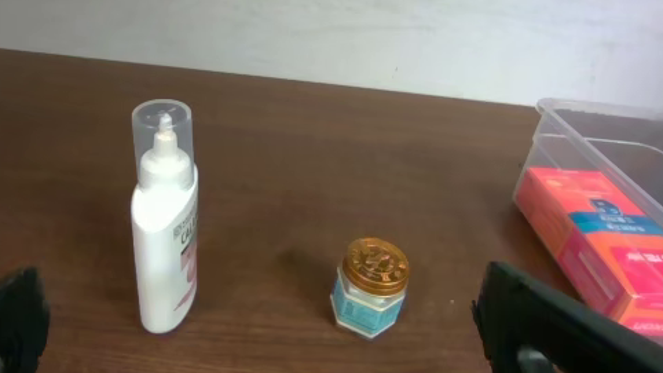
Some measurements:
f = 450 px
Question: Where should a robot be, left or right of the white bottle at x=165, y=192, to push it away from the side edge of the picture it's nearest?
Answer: Left

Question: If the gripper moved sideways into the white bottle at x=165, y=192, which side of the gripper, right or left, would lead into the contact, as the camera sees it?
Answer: Left

